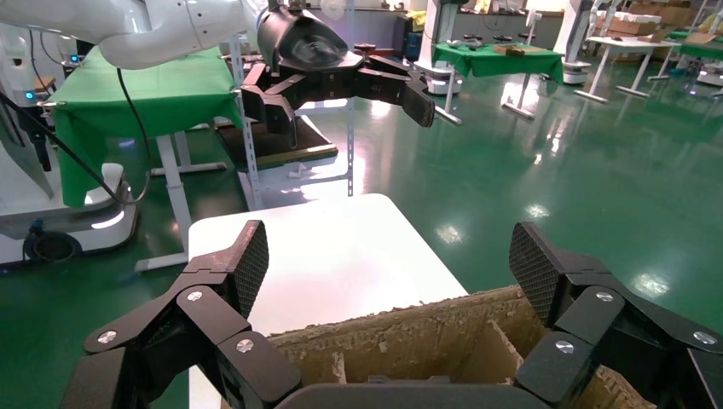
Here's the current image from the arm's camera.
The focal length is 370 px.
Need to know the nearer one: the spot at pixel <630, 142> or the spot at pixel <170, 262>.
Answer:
the spot at pixel <170, 262>
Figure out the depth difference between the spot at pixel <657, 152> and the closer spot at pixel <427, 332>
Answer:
8.8 feet
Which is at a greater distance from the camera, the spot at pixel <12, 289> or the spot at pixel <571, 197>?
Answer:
the spot at pixel <571, 197>
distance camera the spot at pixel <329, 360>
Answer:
1.4 feet
